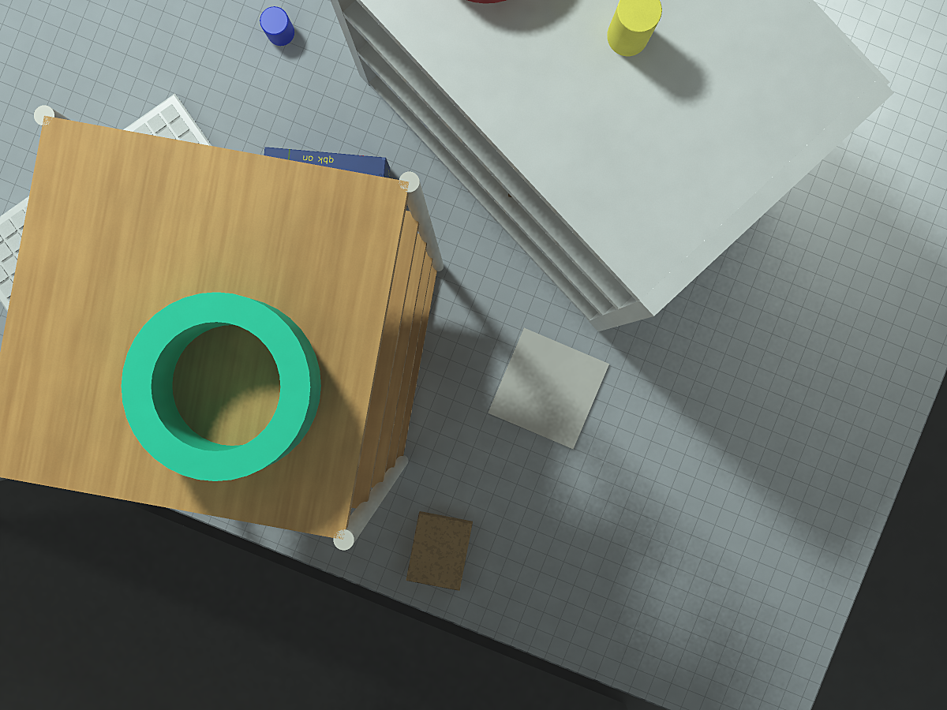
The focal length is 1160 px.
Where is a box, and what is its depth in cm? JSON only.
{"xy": [439, 551], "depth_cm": 131.6}
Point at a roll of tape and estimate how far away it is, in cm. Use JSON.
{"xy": [159, 401], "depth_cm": 69.3}
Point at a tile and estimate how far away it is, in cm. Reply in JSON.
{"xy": [548, 388], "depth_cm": 133.4}
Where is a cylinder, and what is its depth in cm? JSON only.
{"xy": [277, 26], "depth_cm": 129.6}
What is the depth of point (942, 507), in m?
2.256
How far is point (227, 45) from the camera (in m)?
1.343
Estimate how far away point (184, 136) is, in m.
1.325
